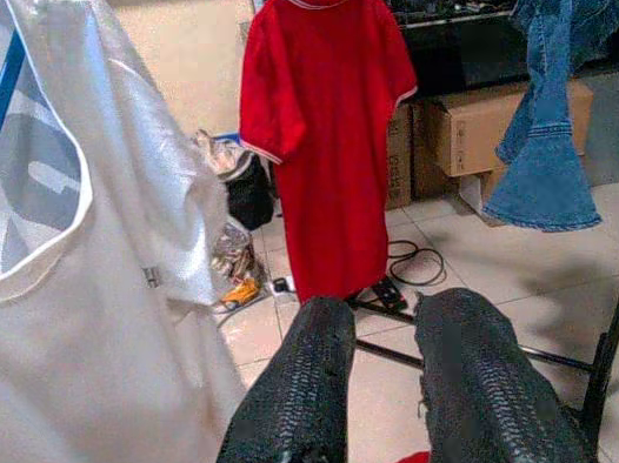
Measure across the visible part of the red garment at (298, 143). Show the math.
Real size ≈ 28.3 cm
Edge pixels: (244, 143), (385, 143)
Apparent size = 385 − 244 = 141 px
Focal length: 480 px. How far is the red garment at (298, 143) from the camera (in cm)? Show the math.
Depth = focal length × real size / apparent size = 480 × 28.3 / 141 = 96.3 cm
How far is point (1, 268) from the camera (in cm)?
27.1
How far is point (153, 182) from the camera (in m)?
0.358
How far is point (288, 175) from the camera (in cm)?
93.2
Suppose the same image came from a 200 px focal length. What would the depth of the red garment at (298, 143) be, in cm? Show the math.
Depth = focal length × real size / apparent size = 200 × 28.3 / 141 = 40.1 cm
